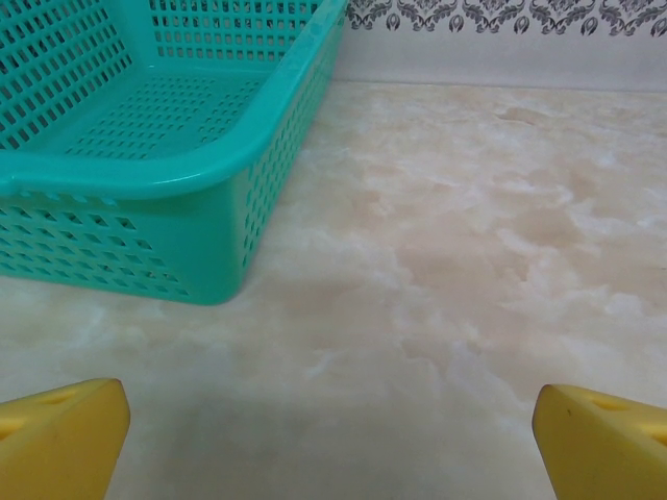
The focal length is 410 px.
Between the teal basket at column 126, row 245 and the surface at column 502, row 365, the nearer to the camera turns out to be the teal basket at column 126, row 245.
distance from the teal basket at column 126, row 245 to the surface at column 346, row 397 is roughly 10.7 centimeters
The estimated depth of the surface at column 639, row 378 from the camera is 17.4 centimeters.
In this photo, of the surface at column 346, row 397 and the surface at column 51, row 474, the one closer to the camera is the surface at column 51, row 474.
For the surface at column 124, row 291 versus the surface at column 383, row 65, closer to the camera is the surface at column 124, row 291.
The segment joining the surface at column 639, row 378 and the surface at column 207, row 360 has a length of 18.9 centimeters.
